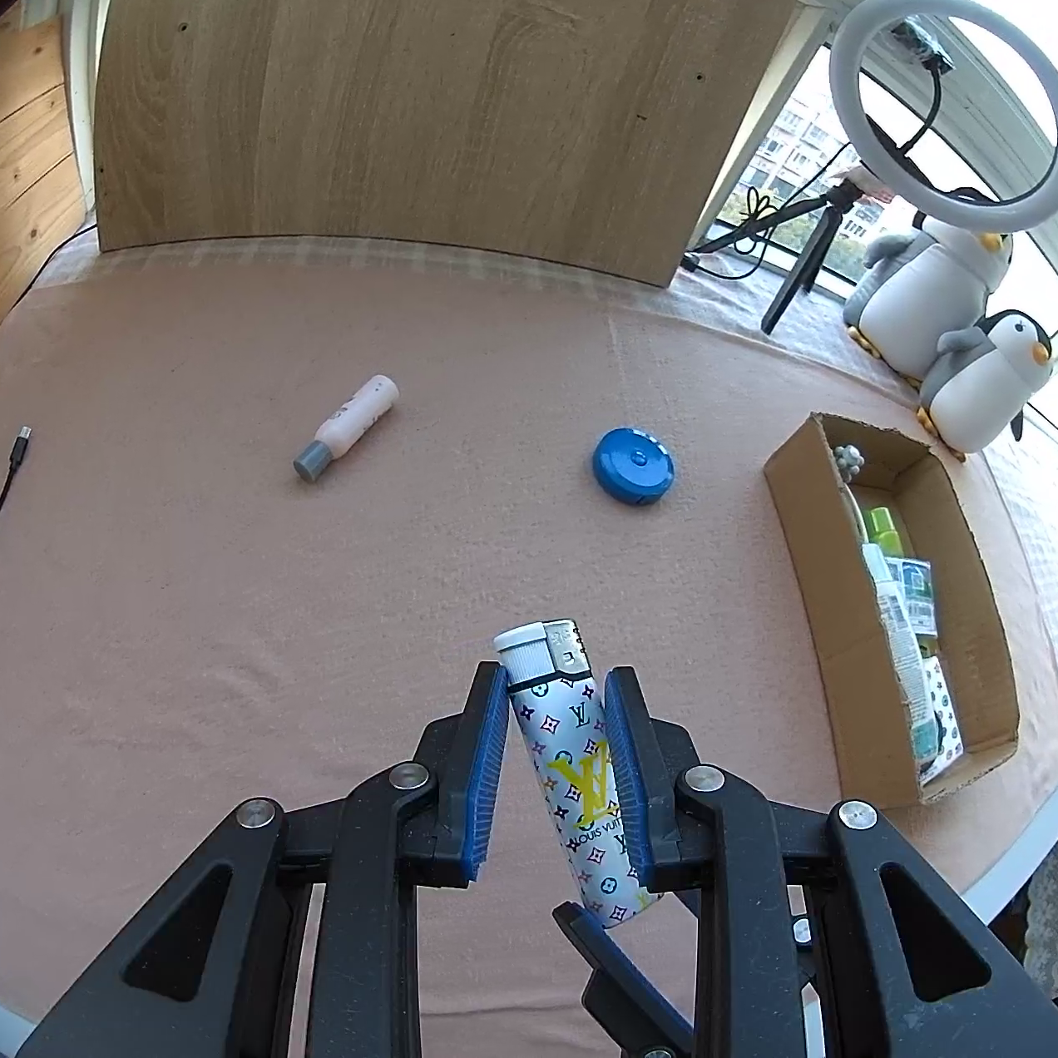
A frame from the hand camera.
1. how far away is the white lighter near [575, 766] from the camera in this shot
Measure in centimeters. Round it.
~11 cm
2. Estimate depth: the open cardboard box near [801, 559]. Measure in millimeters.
~315 mm
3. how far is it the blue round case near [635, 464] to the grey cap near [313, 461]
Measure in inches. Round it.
~7 in
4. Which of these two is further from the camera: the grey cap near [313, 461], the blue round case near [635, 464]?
The blue round case
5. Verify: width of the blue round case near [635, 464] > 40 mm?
Yes
